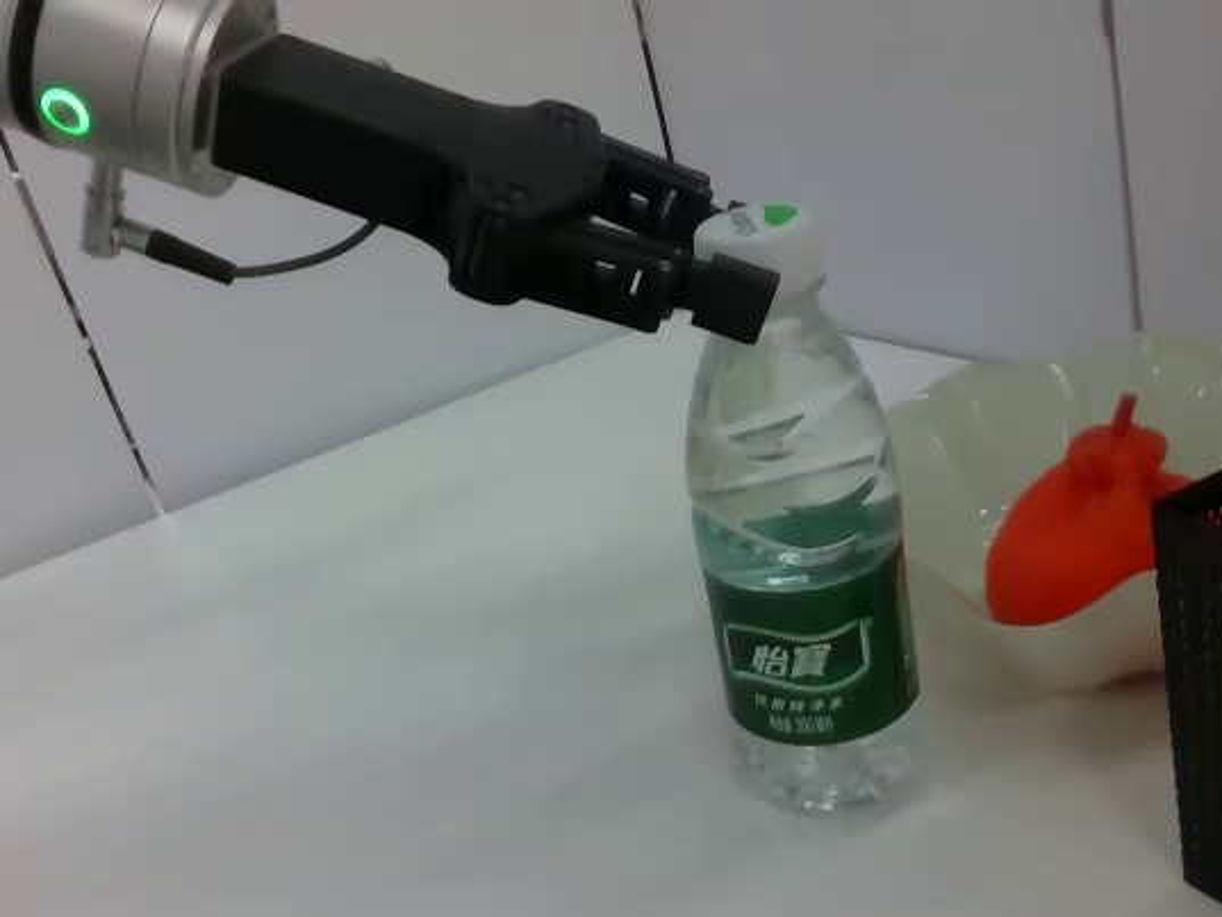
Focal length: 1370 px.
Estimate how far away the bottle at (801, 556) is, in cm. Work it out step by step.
Physical size ≈ 18.1 cm
Opposite edges: (760, 208), (832, 809)
Size in the image = sqrt((832 - 760)^2 + (809 - 208)^2) = 605 px
Distance = focal length * physical size / size in the image = 1370 * 18.1 / 605 = 41.0 cm
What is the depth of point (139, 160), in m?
0.36
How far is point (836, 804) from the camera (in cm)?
42.2
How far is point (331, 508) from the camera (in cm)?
80.7
